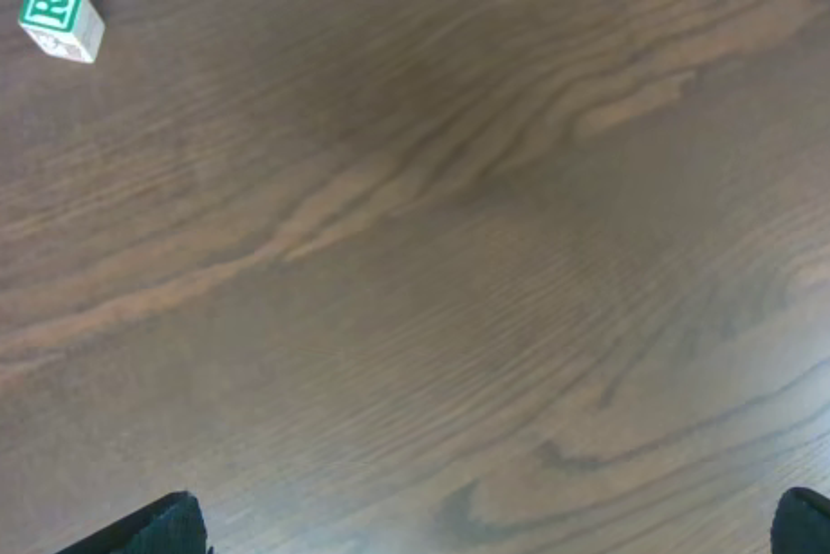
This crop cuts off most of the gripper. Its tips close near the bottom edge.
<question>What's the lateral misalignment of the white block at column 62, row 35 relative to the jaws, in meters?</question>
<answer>0.254 meters left.</answer>
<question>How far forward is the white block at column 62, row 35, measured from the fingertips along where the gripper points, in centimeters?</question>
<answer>31.6 centimeters or so.</answer>
